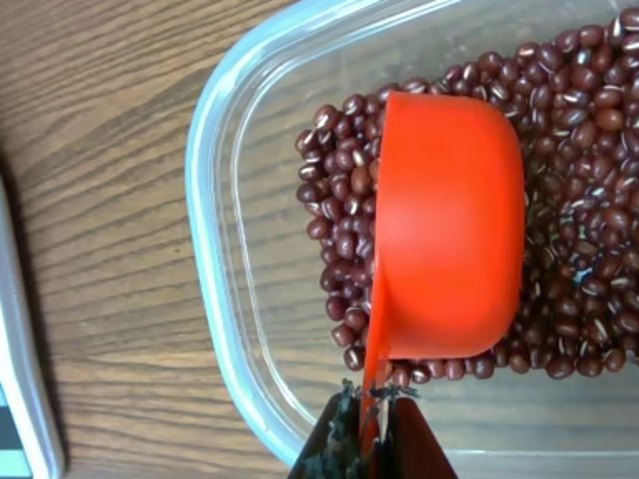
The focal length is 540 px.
Which is nearer to the camera, would you say: the spot at (90, 409) or the spot at (305, 29)?

The spot at (305, 29).

What is the depth value of the spot at (388, 52)?

0.186 m.

How far from the camera would you say the spot at (348, 243) is?

0.160 m.

The spot at (381, 361) and the spot at (365, 195): which one is nearer to the camera?

The spot at (381, 361).

Q: distance between the spot at (90, 409) and the spot at (365, 195)?

0.208 m.

How much distance separates the camera from the spot at (453, 15)?

0.172 m.

How much distance lies between the spot at (388, 52) and the spot at (305, 29), point to point?

0.072 m.

